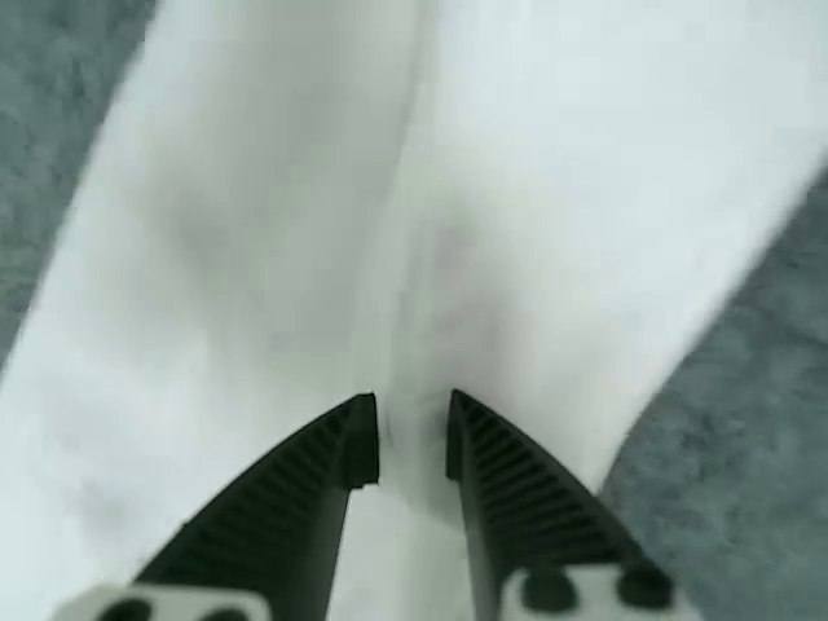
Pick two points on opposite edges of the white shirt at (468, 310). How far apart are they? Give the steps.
Physical size: about 17.4 cm
Endpoints: (31, 310), (716, 310)
Size in the image = 716 - 31 = 685 px
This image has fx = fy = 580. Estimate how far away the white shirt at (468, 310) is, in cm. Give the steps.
Distance from the camera = focal length * physical size / size in the image = 580 * 17.4 / 685 = 14.7 cm
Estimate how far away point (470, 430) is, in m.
0.12
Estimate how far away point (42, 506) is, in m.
0.17
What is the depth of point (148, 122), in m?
0.15
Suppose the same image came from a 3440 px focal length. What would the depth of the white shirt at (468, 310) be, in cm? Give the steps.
Distance from the camera = focal length * physical size / size in the image = 3440 * 17.4 / 685 = 87.4 cm
